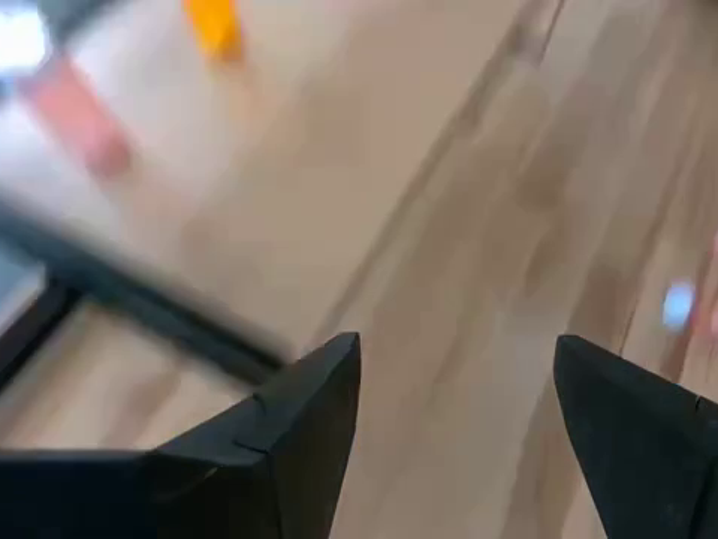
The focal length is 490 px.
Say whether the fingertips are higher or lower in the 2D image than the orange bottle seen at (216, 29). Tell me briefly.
In the 2D image, the fingertips appear lower than the orange bottle seen at (216, 29).
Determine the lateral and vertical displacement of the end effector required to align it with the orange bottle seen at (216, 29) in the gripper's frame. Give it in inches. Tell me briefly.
You'd move 4.5 inches to the left and 3.5 inches up.
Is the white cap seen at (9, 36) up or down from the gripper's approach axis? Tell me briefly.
You'd move up.
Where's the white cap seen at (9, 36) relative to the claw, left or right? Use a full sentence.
Measured against the claw, the white cap seen at (9, 36) lies left.
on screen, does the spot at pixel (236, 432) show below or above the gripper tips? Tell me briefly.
In the image, the spot at pixel (236, 432) is below the gripper tips.
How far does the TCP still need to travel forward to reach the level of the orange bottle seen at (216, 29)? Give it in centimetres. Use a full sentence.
Along the tool axis, the orange bottle seen at (216, 29) sits beyond the tool tip by 17.1 centimetres.
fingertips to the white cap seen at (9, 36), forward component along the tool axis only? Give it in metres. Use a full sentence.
Depth-wise, along the approach, the white cap seen at (9, 36) lies in front of the fingers by 0.094 metres.
